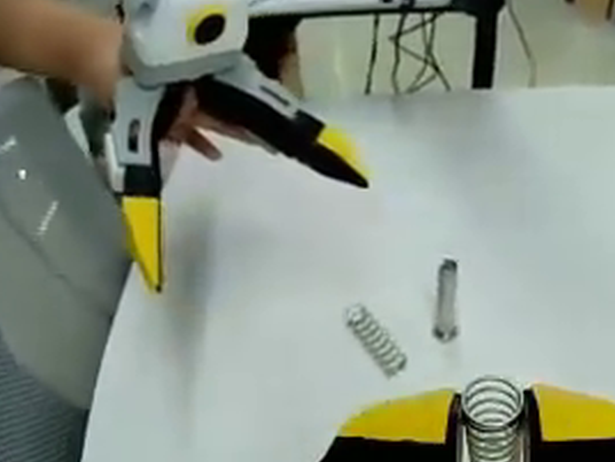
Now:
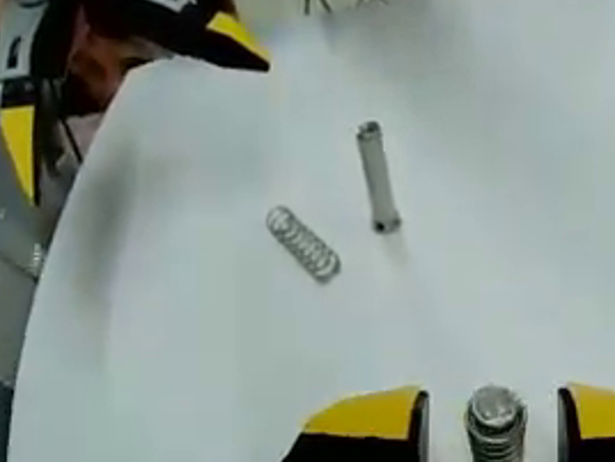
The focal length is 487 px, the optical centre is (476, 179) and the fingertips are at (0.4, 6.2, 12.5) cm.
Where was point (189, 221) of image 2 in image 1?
[272, 301]
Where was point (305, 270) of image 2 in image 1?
[375, 363]
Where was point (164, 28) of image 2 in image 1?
[272, 128]
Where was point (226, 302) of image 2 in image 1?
[306, 381]
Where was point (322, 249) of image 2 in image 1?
[390, 345]
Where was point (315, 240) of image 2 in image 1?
[384, 336]
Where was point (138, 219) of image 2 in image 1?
[221, 288]
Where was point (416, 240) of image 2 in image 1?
[469, 351]
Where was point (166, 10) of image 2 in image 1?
[278, 114]
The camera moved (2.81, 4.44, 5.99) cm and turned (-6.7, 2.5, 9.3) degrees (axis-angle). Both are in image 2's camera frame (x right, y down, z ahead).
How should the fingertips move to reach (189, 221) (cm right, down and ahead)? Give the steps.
In image 1: (272, 301)
Lens distortion: too large to triangulate
Depth by eye: about 25.9 cm
Right of the camera: about -17.5 cm
Down from the camera: about 2.6 cm
Offset = (right, down, depth) - fingertips = (-17.5, 2.6, 25.9) - (0.4, 6.2, 12.5) = (-17.9, -3.6, 13.4) cm
Between the fingers? no
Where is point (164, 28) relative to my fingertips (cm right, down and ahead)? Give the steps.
In image 1: (272, 128)
Lens distortion: too large to triangulate
Depth by eye: about 22.9 cm
Right of the camera: about -18.0 cm
Down from the camera: about -8.6 cm
Offset = (right, down, depth) - fingertips = (-18.0, -8.6, 22.9) - (0.4, 6.2, 12.5) = (-18.4, -14.8, 10.4) cm
Between the fingers? no
